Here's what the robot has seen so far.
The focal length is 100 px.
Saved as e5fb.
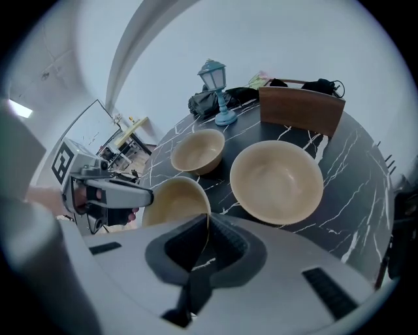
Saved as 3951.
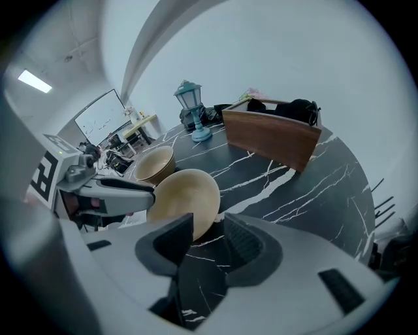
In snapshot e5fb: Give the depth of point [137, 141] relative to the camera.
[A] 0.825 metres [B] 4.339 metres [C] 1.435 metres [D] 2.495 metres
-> [C]
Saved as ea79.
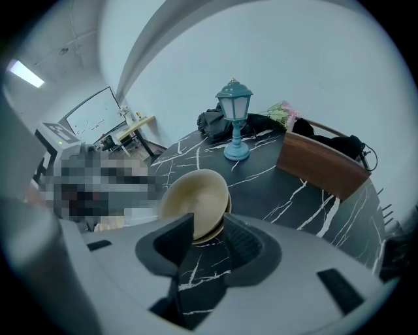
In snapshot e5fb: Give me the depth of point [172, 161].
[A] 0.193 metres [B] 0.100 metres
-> [A]
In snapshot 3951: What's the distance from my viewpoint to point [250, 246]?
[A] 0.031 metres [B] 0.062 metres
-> [B]
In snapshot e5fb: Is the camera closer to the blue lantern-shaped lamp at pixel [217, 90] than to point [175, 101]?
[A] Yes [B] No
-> [A]
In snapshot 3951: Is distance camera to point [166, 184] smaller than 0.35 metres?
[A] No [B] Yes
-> [B]
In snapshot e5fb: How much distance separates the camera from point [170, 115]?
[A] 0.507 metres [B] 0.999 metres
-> [B]
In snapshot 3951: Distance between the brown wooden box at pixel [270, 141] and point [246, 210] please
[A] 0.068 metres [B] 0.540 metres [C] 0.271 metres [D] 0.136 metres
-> [D]
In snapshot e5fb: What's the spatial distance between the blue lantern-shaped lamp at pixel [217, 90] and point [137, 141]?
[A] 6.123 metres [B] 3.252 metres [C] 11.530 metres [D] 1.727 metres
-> [D]
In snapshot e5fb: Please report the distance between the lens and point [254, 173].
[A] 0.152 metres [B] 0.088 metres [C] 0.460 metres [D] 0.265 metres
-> [A]
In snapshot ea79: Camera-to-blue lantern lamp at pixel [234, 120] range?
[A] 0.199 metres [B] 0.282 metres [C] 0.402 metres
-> [A]
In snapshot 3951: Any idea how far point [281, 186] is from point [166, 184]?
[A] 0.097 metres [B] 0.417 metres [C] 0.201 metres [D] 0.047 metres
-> [C]
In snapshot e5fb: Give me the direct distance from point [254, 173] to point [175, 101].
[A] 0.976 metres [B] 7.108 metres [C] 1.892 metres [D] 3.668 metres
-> [A]
